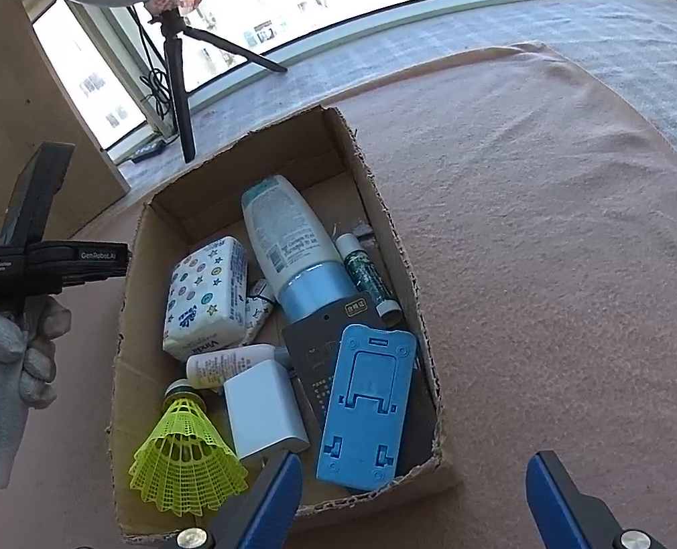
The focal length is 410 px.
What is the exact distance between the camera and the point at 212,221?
0.340m

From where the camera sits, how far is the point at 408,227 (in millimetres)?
274

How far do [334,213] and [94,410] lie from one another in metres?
0.258

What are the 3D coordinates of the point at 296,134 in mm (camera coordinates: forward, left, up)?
(303, 34, 107)

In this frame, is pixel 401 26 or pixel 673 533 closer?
pixel 673 533

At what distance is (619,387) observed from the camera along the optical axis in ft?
0.538

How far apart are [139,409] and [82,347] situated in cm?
20.3

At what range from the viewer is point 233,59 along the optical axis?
22.49 inches

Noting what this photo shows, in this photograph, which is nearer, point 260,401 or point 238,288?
point 260,401

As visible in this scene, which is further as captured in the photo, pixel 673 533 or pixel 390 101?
pixel 390 101

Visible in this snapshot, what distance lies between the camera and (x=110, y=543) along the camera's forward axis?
220mm

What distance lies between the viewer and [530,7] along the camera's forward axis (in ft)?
1.560

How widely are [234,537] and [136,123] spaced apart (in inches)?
27.19

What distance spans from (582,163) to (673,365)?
161 millimetres

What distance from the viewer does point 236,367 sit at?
22.3 centimetres

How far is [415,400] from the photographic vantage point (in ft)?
0.605

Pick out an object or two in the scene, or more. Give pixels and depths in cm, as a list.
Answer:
- yellow shuttlecock (186, 454): 18.2 cm

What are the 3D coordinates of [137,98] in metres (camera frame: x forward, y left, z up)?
(0.513, 0.298, 0.263)
